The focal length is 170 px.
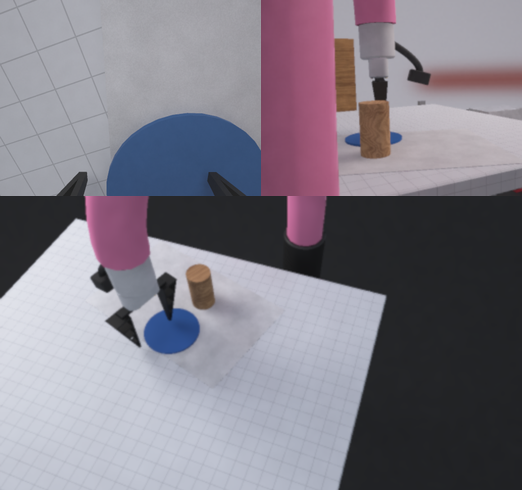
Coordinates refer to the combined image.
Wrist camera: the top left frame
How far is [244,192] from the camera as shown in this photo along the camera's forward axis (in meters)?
0.113

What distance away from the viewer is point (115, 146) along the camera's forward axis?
10.7 centimetres

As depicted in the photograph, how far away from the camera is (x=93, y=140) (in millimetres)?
107

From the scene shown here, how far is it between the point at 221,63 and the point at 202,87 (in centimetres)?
1.6

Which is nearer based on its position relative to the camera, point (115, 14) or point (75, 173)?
point (115, 14)

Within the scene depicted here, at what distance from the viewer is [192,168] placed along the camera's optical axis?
10.7 centimetres

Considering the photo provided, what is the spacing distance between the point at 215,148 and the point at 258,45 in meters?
0.062

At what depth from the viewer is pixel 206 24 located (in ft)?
0.292

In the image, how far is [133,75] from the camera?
9.6cm

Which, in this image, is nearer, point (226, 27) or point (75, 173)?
point (226, 27)

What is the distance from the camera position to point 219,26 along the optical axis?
89mm

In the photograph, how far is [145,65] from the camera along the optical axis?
94mm

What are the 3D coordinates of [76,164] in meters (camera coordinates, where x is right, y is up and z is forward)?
(-0.035, -0.043, 0.112)

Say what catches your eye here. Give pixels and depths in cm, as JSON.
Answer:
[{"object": "coaster", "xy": [185, 158], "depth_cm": 10.5}]

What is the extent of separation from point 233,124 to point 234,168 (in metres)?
0.030

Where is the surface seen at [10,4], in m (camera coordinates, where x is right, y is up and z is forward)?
(-0.060, 0.047, 0.086)

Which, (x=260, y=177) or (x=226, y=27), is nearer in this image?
(x=226, y=27)

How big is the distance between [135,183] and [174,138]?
0.039 metres
